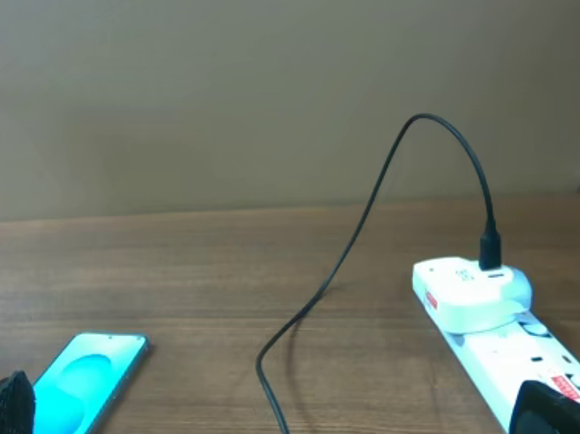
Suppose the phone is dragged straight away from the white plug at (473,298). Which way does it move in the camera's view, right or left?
left
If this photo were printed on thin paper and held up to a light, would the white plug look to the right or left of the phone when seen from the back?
left
